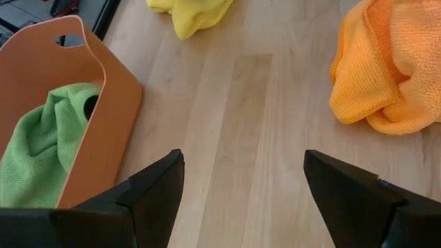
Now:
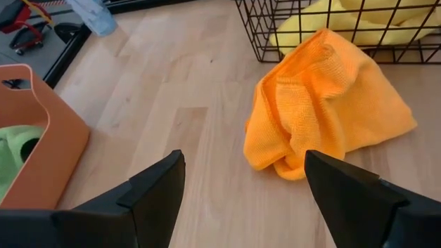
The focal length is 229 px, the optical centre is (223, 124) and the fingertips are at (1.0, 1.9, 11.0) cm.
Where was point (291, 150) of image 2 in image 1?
[400, 96]
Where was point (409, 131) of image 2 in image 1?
out of view
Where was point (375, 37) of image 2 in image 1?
out of view
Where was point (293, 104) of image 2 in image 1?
[423, 31]
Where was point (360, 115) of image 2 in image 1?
out of view
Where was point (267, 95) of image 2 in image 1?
[373, 23]
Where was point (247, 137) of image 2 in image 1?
[338, 83]
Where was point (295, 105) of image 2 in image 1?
[427, 31]
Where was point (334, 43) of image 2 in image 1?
out of view
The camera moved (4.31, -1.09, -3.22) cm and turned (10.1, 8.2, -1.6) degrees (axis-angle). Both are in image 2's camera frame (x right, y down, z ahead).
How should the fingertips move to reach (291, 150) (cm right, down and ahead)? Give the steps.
Match in image 1: (400, 96)
Lens distortion: small
Corrected for the turn = (400, 96) rotated by (-10.1, -8.2, 1.6) degrees = (352, 141)
Parallax in x = 352 - 291 = 61 px
Pixels from centre = 352 - 223 = 129 px
Depth = (focal length × move right - pixels from centre × move ahead) / parallax = (229 × 4.31 - 129 × (-3.22)) / 61 = (986.99 - (-415.38)) / 61 = 1402.37 / 61 = 23.0 cm
Right of the camera = (x - centre x) × depth / focal length = (291 - 223) × 23.0 / 229 = 6.8 cm
Down from the camera = (y - centre y) × depth / focal length = (150 - 124) × 23.0 / 229 = 2.6 cm
Offset = (right, down, depth) - fingertips = (6.8, 2.6, 23.0) - (1.0, 1.9, 11.0) = (5.8, 0.7, 12.0) cm
Is that point where the fingertips would close? no
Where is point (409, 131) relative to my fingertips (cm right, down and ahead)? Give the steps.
Match in image 1: out of view, so can't triangulate
Estimated depth ≈ 24.4 cm
Right of the camera ≈ 20.2 cm
Down from the camera ≈ 0.8 cm
Offset = (right, down, depth) - fingertips = (20.2, 0.8, 24.4) - (1.0, 1.9, 11.0) = (19.2, -1.1, 13.4) cm
Is that point where the fingertips would close? no
